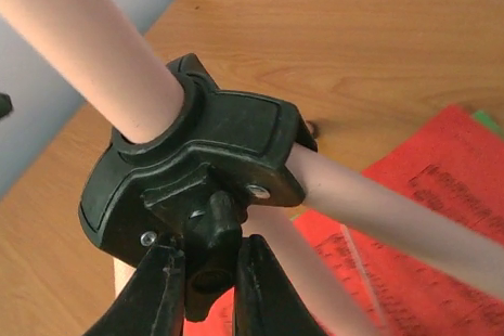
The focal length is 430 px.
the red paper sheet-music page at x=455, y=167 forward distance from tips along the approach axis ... 20.0 cm
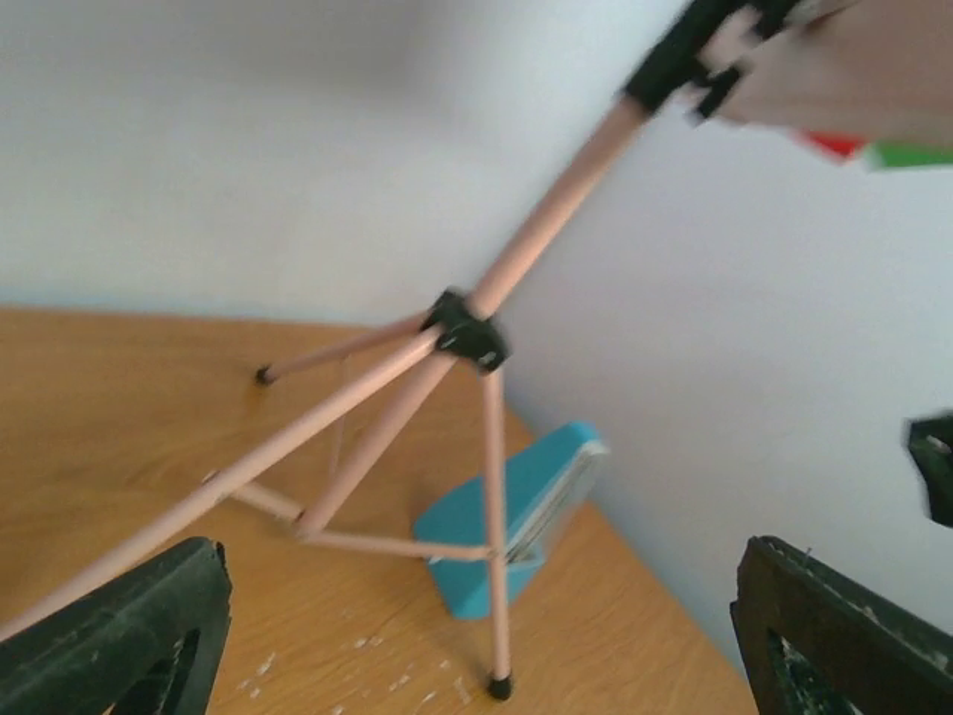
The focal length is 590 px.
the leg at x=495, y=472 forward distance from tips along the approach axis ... 26.0 cm
